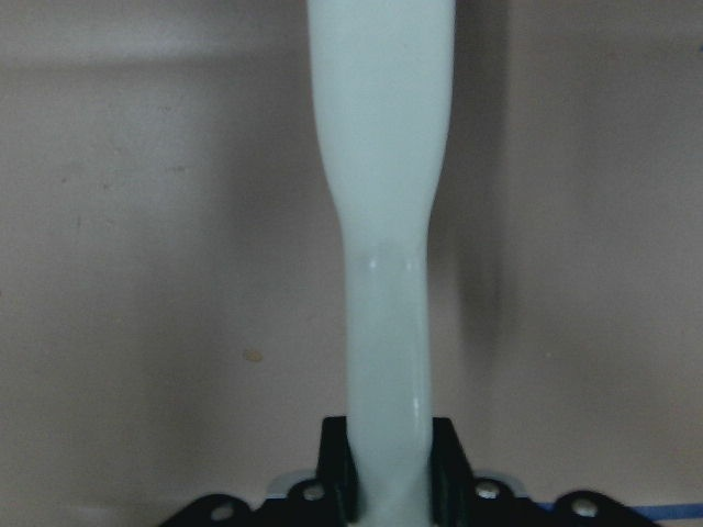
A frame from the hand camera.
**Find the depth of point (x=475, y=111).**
0.218 m.

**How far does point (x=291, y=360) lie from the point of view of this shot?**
0.254 m.

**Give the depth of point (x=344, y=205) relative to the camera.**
0.144 m.

